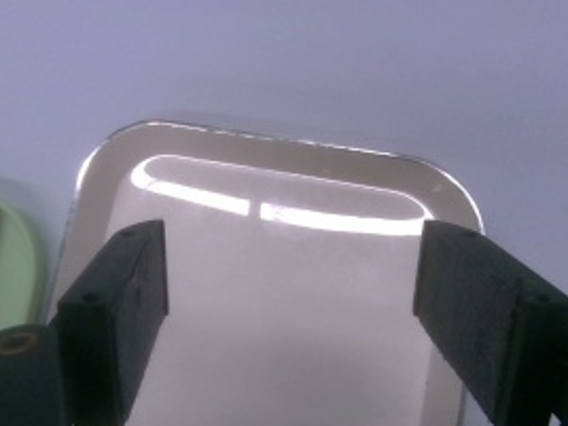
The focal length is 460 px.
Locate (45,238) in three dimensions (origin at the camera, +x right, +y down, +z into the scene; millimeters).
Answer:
(-101, 11, 188)

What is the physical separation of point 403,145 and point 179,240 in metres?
0.095

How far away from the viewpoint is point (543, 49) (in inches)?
6.95

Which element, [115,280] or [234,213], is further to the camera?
[234,213]

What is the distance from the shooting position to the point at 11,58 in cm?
20.0

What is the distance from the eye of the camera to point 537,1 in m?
0.177

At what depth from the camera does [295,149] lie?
0.176 meters

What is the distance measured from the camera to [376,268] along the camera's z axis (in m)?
0.179

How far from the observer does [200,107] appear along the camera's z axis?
0.616 feet

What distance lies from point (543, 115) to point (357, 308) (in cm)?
9.8

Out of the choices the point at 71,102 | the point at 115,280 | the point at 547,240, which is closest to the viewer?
the point at 115,280

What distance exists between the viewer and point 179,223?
0.606 feet

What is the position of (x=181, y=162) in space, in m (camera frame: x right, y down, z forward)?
(-0.042, -0.021, 0.186)

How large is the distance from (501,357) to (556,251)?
0.117 meters

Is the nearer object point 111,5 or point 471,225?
point 471,225

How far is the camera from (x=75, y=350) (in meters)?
0.065

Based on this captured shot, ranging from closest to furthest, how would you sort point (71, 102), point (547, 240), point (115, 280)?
point (115, 280) < point (547, 240) < point (71, 102)

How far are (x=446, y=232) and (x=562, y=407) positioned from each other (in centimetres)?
3.7

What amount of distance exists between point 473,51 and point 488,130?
30 mm

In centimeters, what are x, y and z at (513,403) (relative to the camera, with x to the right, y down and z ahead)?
(3.5, 2.9, 7.3)

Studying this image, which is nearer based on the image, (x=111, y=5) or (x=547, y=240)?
(x=547, y=240)

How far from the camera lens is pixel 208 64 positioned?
18.9 cm
